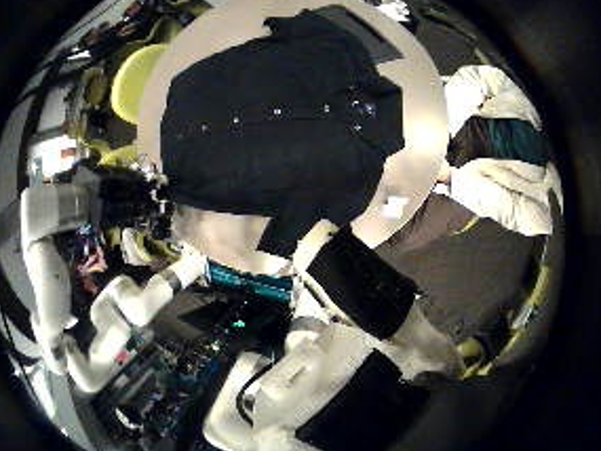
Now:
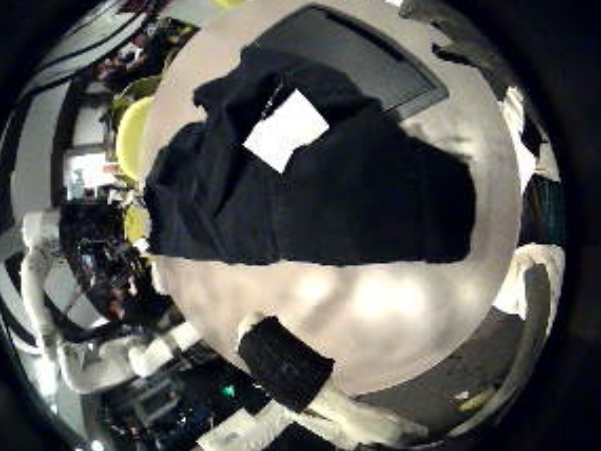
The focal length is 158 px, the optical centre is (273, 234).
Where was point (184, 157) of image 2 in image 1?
[252, 57]
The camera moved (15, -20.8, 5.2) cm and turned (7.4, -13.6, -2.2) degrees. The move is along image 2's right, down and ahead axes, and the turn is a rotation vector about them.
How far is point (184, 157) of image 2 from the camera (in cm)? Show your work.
Same point in image 1: (252, 57)
Lens distortion: too large to triangulate
Depth ≈ 19.2 cm
